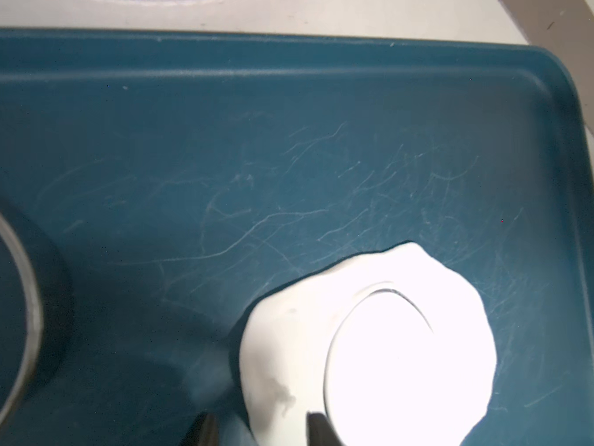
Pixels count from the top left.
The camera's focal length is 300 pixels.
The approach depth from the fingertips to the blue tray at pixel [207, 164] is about 0.055 m.
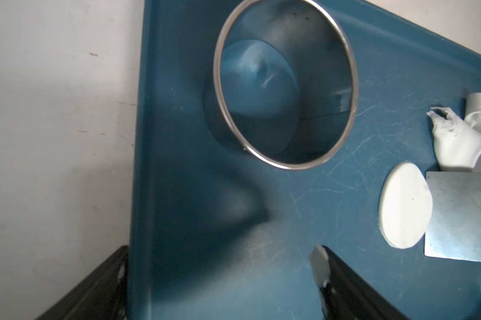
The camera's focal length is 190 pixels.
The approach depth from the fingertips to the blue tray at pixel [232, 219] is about 0.019 m.
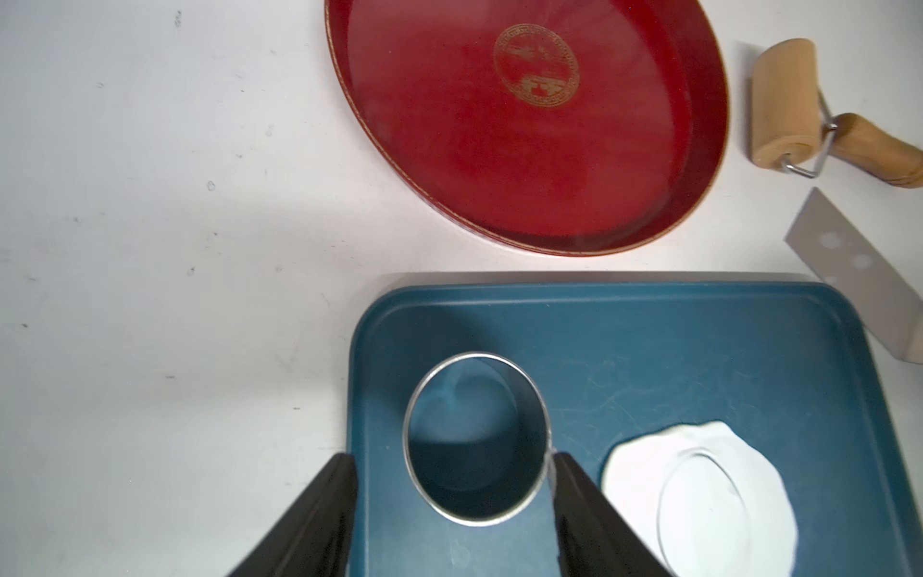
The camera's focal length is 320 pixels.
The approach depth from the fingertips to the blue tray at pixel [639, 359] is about 0.108 m.
